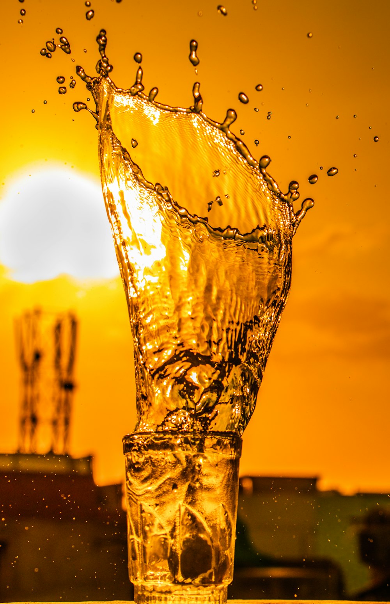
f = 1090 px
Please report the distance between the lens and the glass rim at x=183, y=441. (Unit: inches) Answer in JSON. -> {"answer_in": 22.6}
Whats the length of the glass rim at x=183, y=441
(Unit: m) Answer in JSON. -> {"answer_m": 0.063}
